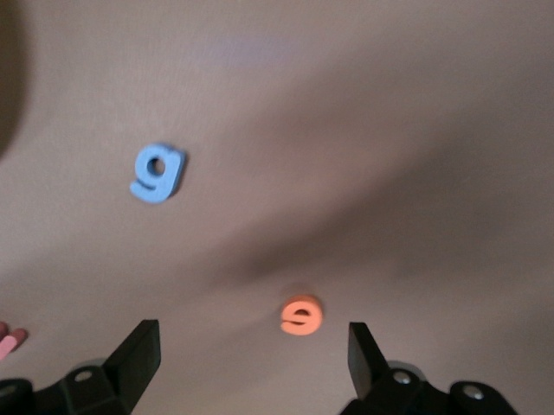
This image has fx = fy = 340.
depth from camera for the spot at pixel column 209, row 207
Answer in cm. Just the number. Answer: 19.9
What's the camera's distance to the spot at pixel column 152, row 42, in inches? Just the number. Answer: 6.8
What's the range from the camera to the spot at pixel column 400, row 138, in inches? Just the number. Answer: 7.3
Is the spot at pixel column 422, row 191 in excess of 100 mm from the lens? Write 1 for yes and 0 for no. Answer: 1
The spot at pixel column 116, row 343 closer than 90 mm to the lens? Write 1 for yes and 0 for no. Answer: 0
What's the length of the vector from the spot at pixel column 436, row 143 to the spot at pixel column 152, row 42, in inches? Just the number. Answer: 6.4
